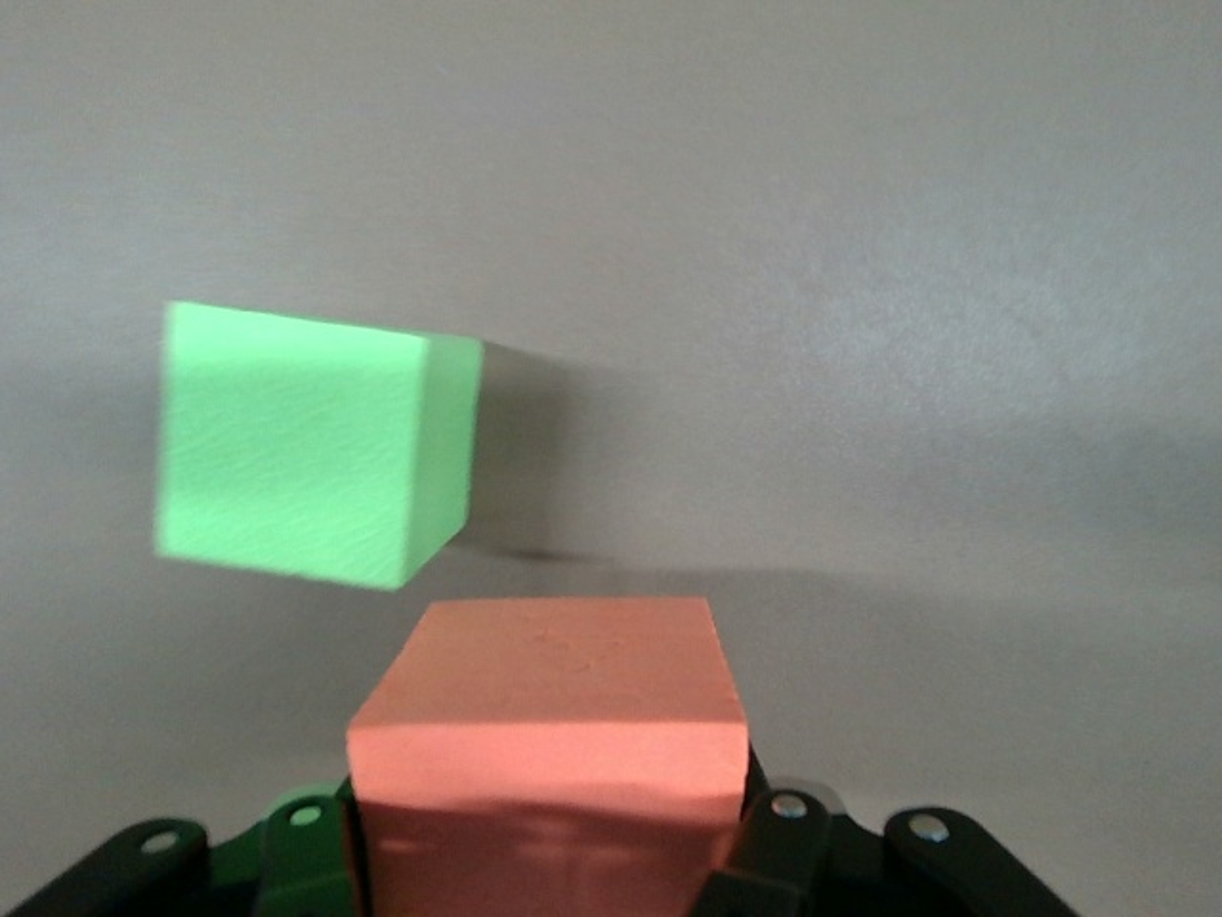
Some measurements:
- Jaw opening for the green block at [316, 438]? Give it in inches.
= 3.2
- Estimate the camera's range to the orange block at [548, 746]. Give it in inches.
= 4.2
